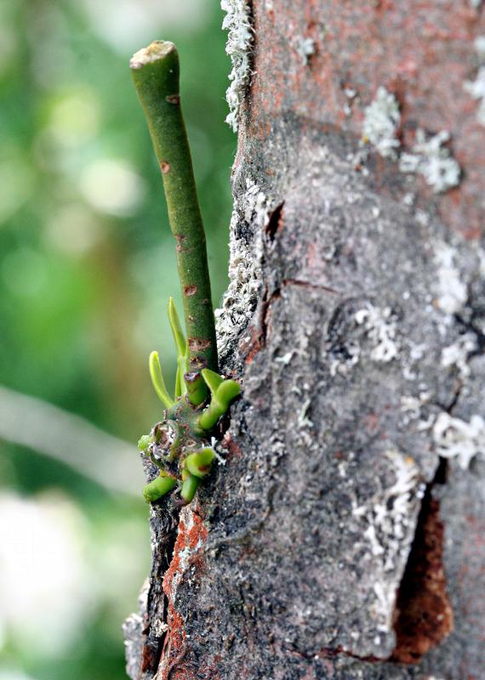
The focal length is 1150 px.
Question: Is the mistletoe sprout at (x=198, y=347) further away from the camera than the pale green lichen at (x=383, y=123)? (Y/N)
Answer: Y

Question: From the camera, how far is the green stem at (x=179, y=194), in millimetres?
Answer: roughly 211 millimetres

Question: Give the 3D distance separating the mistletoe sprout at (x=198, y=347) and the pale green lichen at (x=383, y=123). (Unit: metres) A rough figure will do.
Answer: roughly 0.06 metres

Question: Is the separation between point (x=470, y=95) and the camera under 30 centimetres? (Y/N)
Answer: Y

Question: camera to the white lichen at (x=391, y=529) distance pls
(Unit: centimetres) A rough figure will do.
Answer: roughly 19 centimetres

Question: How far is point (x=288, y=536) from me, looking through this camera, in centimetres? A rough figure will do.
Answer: roughly 20 centimetres

